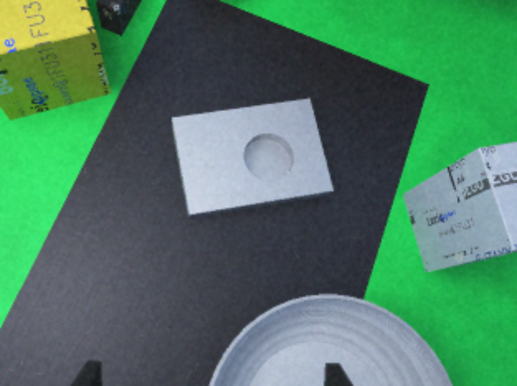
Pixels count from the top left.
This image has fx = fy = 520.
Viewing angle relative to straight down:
18°
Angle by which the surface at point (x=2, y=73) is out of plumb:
0°
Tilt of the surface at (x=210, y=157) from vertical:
90°
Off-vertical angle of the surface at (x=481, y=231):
0°
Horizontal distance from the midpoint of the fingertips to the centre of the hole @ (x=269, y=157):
139 mm
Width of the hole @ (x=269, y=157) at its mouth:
35 mm
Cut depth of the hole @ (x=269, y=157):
11 mm
